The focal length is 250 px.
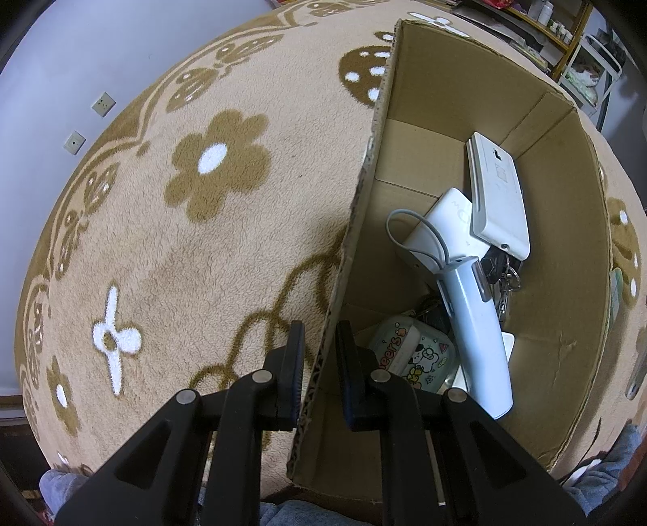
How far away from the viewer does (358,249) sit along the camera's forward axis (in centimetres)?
17.8

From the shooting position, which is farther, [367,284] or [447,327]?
[367,284]

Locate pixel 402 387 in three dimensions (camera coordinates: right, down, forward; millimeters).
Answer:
(27, 40, 70)

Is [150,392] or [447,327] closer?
[447,327]

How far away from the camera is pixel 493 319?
4.51 inches

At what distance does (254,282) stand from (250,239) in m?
0.03

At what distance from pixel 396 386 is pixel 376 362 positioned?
0.02 m

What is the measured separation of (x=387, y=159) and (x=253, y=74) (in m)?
0.20

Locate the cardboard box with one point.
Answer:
(364, 202)

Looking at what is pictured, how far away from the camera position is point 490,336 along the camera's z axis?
0.11m

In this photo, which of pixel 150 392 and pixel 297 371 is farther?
pixel 150 392

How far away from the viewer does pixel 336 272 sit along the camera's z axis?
0.18 meters

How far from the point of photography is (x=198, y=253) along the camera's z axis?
190 millimetres

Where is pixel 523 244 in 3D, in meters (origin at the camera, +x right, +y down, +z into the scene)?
(0.137, -0.013, 0.126)

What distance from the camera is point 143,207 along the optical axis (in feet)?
0.67

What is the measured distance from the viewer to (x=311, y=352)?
0.558 feet

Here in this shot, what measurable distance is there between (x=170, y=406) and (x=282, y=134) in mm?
216

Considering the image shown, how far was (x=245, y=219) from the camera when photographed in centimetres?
19.1
